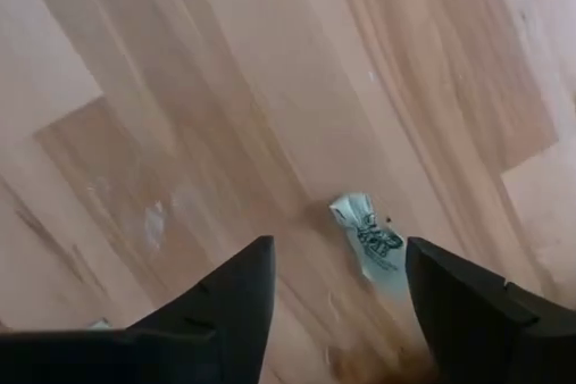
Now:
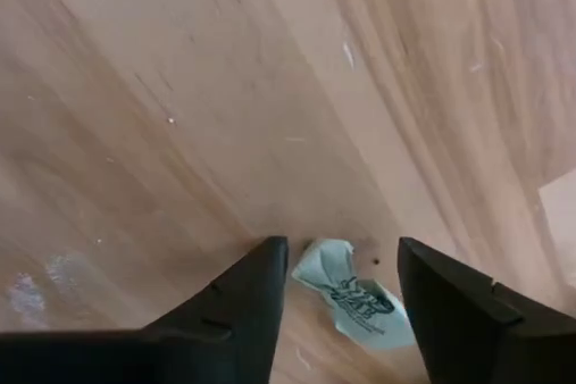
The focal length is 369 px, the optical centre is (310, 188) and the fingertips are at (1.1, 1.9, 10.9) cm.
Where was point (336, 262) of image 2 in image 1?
[360, 206]
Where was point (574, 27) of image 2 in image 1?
[503, 64]
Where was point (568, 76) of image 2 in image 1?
[506, 96]
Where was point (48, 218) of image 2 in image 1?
[184, 163]
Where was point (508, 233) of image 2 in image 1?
[483, 208]
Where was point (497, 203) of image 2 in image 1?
[473, 185]
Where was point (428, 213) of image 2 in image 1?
[425, 186]
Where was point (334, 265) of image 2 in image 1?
[359, 208]
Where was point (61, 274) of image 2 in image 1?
[181, 204]
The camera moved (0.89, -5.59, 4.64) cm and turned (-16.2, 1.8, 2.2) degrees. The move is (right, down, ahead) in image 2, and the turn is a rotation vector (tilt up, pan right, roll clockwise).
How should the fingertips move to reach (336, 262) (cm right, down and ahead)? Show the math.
Same point in image 1: (360, 206)
Lens distortion: small
Without the rotation = (360, 206) rotated by (16.2, -1.8, -2.2) degrees = (348, 98)
Shift in y = 98 - 262 = -164 px
Pixels from centre = 98 - 188 = -90 px
Depth = (focal length · move down - pixels from centre · move ahead) / shift = (369 · (-5.59) - (-90) · 4.64) / (-164) = (-2062.71 - (-417.6)) / (-164) = -1645.11 / (-164) = 10.0 cm
Right of the camera = (x - centre x) · depth / focal length = (336 - 310) · 10.0 / 369 = 0.7 cm
Down from the camera = (y - centre y) · depth / focal length = (262 - 188) · 10.0 / 369 = 2.0 cm
Offset = (right, down, depth) - fingertips = (0.7, 2.0, 10.0) - (1.1, 1.9, 10.9) = (-0.4, 0.1, -0.9) cm
Would the fingertips close on that exact spot? yes
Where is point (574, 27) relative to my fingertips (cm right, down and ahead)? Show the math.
Same point in image 1: (503, 64)
Lens distortion: small
Without the rotation = (503, 64) rotated by (16.2, -1.8, -2.2) degrees = (509, -73)
Shift in y = -73 - 27 = -100 px
Pixels from centre = -73 - 188 = -261 px
Depth = (focal length · move down - pixels from centre · move ahead) / shift = (369 · (-5.59) - (-261) · 4.64) / (-100) = (-2062.71 - (-1211.04)) / (-100) = -851.67 / (-100) = 8.5 cm
Right of the camera = (x - centre x) · depth / focal length = (574 - 310) · 8.5 / 369 = 6.1 cm
Down from the camera = (y - centre y) · depth / focal length = (27 - 188) · 8.5 / 369 = -3.7 cm
Offset = (right, down, depth) - fingertips = (6.1, -3.7, 8.5) - (1.1, 1.9, 10.9) = (5.0, -5.6, -2.4) cm
Would the fingertips close on that exact spot? no
